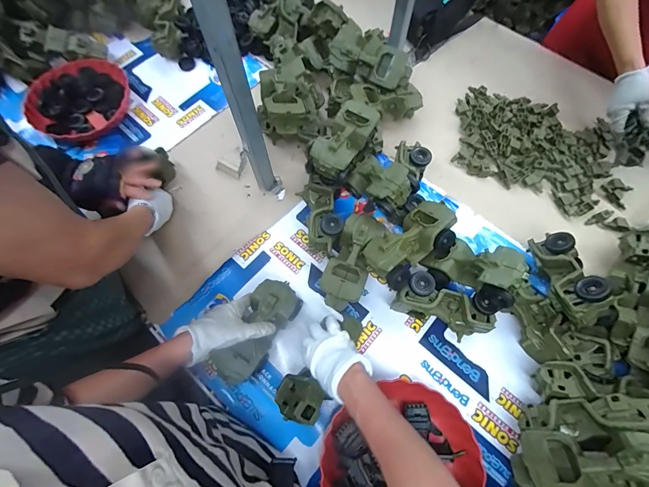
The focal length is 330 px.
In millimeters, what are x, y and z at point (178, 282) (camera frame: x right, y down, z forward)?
(-298, 80, 667)

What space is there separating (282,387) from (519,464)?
354 millimetres

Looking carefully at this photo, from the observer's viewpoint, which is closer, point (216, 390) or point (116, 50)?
point (216, 390)

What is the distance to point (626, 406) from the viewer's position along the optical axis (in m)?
0.46

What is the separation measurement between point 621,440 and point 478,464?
186 mm

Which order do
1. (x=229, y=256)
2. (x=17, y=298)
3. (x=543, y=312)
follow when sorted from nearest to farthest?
(x=17, y=298), (x=543, y=312), (x=229, y=256)

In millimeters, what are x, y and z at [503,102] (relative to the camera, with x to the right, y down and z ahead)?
(432, -338, 790)

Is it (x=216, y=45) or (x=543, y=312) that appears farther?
(x=543, y=312)

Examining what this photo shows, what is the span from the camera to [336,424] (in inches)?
20.64

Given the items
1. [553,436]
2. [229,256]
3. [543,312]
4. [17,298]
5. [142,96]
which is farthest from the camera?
[142,96]

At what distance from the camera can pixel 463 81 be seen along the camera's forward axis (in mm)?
834

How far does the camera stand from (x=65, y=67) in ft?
2.66

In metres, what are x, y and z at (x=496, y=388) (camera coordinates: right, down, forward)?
(0.306, 0.256, 0.580)

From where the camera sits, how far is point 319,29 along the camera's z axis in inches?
31.66

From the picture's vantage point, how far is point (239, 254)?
0.68 metres

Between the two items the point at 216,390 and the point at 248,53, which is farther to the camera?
the point at 248,53

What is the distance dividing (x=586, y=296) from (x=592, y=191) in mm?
334

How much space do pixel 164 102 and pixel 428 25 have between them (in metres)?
0.70

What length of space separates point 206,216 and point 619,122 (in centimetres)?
88.4

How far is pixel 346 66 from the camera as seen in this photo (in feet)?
2.47

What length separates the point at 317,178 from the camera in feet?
2.23

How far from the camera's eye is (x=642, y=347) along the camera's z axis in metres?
0.51

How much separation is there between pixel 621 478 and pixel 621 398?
0.11 m
